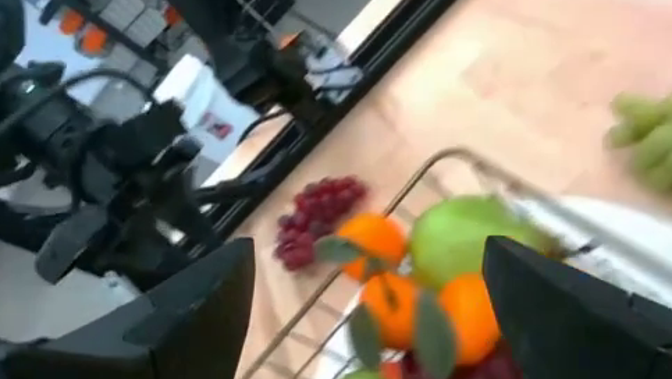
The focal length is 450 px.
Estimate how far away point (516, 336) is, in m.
0.091
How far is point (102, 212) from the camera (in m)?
0.309
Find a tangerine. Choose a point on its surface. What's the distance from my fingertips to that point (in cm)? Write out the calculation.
Where the fingertips would meet: at (368, 253), depth ~ 10.9 cm
Tangerine: at (466, 305), depth ~ 21.8 cm
Forward = object depth - fingertip depth = 21.8 - 10.9 = 10.9 cm
Right of the fingertips ~ 5.8 cm
Down from the fingertips ~ 4.4 cm
Distance = sqrt(forward**2 + right**2 + down**2) = sqrt(10.9**2 + 5.8**2 + 4.4**2) = 13.1 cm
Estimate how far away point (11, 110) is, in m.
0.332
